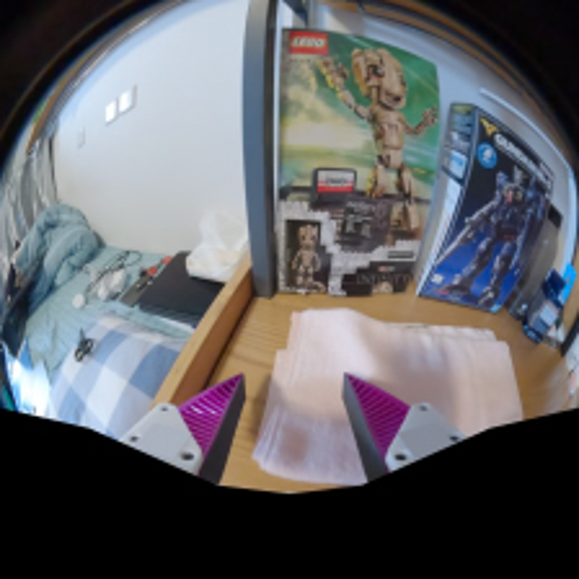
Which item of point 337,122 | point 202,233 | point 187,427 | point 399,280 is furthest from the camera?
point 202,233

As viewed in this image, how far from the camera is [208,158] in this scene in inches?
16.87

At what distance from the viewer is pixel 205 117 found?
0.36 m

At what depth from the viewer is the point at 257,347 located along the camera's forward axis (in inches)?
10.25

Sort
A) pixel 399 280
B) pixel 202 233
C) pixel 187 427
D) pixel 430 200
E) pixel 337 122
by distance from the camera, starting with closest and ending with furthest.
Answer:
1. pixel 187 427
2. pixel 337 122
3. pixel 430 200
4. pixel 399 280
5. pixel 202 233

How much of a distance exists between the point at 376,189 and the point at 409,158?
2.37 inches

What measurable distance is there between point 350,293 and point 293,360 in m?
0.13

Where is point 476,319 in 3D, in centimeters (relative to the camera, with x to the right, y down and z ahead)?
(31.6, 5.2, 27.9)

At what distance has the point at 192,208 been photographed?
0.53 m

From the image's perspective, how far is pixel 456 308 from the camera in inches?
11.72

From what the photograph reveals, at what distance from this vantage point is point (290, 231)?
10.37 inches

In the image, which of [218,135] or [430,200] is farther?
[218,135]

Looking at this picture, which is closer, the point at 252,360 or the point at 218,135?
the point at 252,360

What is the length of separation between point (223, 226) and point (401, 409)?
0.49 meters

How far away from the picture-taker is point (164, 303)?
45.8 centimetres

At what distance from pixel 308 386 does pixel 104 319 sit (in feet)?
1.52

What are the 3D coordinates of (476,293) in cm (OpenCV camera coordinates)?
(30.5, 0.8, 27.2)

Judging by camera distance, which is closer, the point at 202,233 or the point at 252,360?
the point at 252,360

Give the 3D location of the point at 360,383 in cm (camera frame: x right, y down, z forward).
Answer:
(4.6, 6.2, 13.3)

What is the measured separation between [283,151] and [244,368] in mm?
239

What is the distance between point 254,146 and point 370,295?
0.25 metres

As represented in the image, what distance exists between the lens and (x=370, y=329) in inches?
9.83

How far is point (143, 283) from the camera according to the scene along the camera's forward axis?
550 mm
